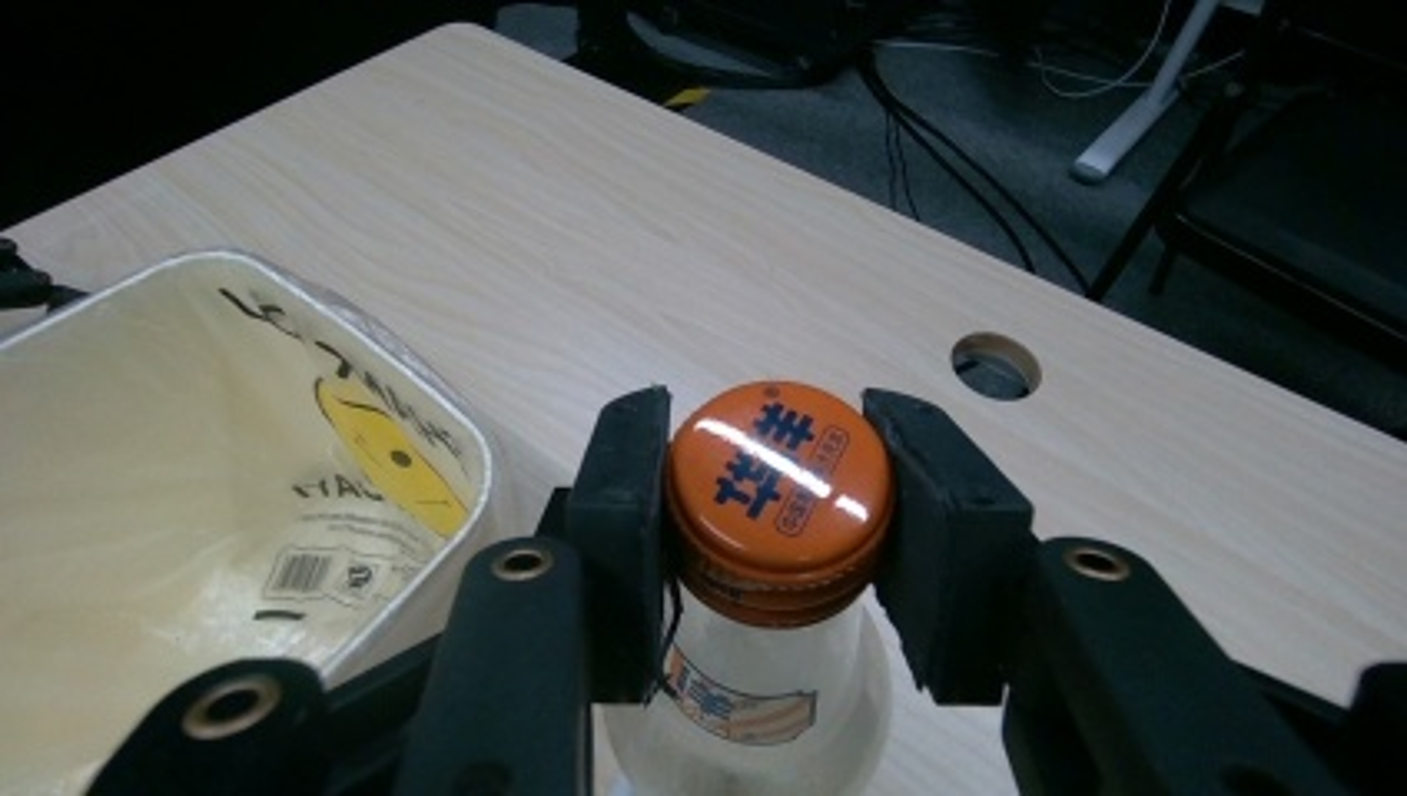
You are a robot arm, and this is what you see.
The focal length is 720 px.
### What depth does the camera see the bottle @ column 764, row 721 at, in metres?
0.10m.

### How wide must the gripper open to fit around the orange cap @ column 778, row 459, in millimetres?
25mm.

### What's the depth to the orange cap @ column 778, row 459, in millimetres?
87mm.

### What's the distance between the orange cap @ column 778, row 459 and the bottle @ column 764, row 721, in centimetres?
4cm.

